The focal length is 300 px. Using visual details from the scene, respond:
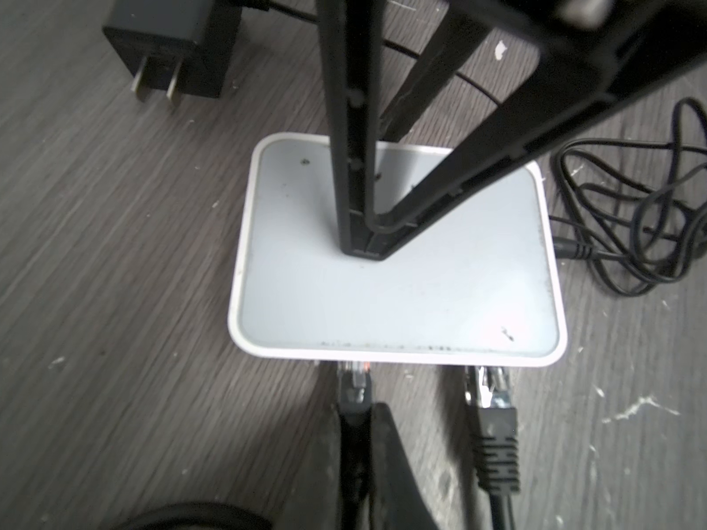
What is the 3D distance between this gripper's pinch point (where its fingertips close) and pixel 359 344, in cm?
2.6

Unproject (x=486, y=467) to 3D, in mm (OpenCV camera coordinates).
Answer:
(40, 57, 91)

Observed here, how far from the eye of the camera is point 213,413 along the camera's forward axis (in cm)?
9.8

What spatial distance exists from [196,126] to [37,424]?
10.9 centimetres

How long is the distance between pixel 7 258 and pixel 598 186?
239 mm

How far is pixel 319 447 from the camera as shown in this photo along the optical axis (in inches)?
2.94

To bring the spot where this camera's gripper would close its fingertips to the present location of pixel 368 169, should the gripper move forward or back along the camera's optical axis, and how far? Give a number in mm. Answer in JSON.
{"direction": "back", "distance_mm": 30}

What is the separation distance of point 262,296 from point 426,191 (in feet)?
0.179

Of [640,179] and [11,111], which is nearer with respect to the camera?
[11,111]

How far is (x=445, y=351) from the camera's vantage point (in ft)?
0.298

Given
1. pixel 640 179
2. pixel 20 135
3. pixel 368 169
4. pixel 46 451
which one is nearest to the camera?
pixel 368 169

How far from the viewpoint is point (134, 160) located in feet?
0.381

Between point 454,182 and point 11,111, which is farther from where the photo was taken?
point 11,111

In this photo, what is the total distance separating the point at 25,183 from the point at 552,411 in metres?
0.211

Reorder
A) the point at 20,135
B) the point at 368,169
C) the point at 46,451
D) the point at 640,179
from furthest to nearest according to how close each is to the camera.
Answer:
the point at 640,179 > the point at 20,135 > the point at 46,451 > the point at 368,169

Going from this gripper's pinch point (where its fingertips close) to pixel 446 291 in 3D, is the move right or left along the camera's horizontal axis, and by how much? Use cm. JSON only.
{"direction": "right", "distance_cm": 3.1}

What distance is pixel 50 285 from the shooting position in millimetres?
102

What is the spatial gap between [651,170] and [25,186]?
0.272m

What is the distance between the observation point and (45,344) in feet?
0.321

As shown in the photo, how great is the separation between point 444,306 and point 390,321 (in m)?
0.018

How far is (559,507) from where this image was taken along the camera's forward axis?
4.07 inches

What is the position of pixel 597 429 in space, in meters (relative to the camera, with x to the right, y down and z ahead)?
(0.089, 0.056, 0.111)

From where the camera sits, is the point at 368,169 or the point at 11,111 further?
the point at 11,111

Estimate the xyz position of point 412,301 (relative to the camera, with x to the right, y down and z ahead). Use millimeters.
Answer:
(19, 11, 94)

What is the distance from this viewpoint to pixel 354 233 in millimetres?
89

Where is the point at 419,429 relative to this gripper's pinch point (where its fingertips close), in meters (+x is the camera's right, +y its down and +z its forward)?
(0.024, 0.006, 0.008)

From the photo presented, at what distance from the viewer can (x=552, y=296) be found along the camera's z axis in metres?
0.100
